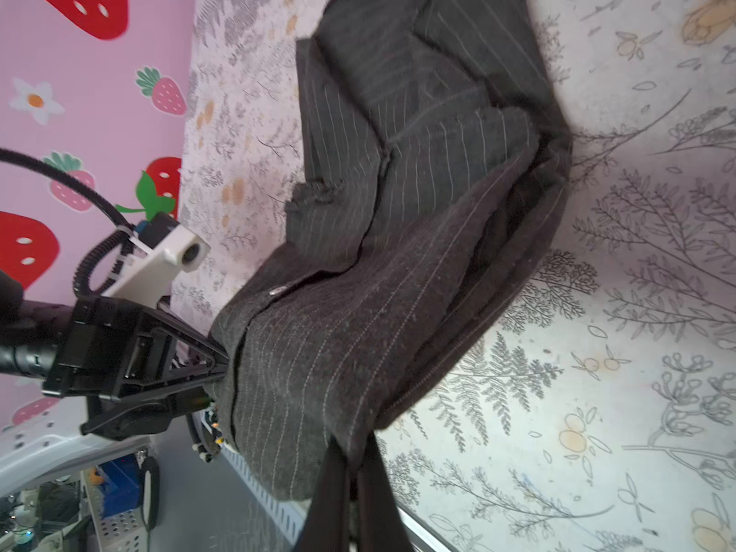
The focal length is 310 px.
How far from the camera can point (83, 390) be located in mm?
180

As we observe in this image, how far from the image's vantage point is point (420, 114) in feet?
0.774

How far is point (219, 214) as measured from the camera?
487 mm

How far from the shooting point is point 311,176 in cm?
31.9

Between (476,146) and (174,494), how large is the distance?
75.8 cm

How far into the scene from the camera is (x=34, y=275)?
0.514m

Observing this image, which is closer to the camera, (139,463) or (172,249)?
(172,249)

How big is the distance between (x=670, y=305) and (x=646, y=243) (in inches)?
1.20

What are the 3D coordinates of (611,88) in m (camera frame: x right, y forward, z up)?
(0.135, 0.175, 0.098)

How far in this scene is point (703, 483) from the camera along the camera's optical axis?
15.5cm

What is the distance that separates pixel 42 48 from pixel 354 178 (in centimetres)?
61.2

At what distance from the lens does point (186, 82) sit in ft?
2.082

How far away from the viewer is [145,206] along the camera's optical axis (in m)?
0.618

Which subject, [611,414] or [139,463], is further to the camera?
[139,463]

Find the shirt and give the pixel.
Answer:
(396,286)

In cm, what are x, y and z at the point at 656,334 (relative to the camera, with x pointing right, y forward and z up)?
(14.7, 16.5, -2.8)

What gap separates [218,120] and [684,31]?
54.1 centimetres

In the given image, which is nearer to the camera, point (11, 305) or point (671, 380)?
point (671, 380)
